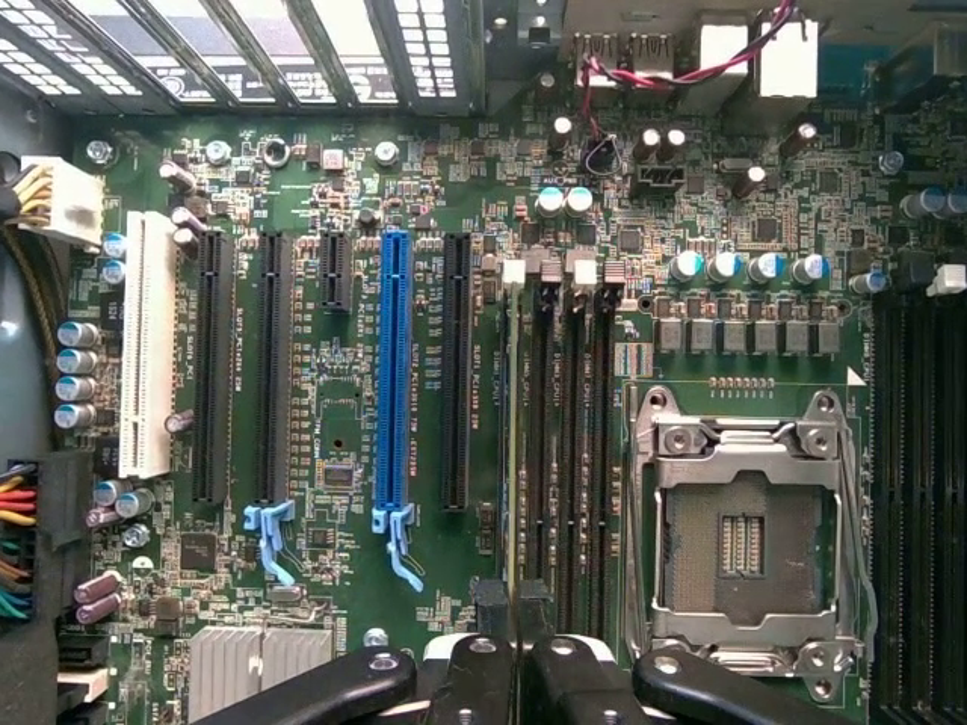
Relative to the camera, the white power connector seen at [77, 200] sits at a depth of 19 cm.
